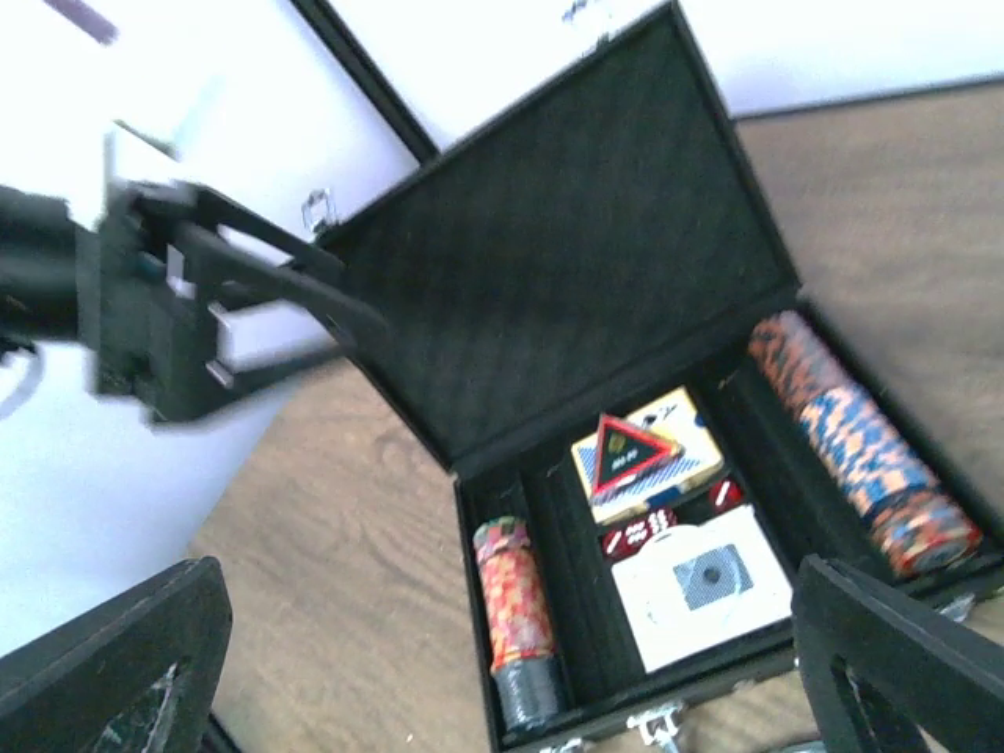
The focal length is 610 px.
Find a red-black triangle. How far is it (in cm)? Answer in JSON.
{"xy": [629, 451], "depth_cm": 41.1}
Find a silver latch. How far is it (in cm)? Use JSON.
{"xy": [656, 725], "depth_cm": 32.4}
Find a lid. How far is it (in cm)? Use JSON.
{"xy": [598, 228], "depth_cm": 40.4}
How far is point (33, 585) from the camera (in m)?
0.66
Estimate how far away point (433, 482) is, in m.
0.55
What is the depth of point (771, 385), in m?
0.40
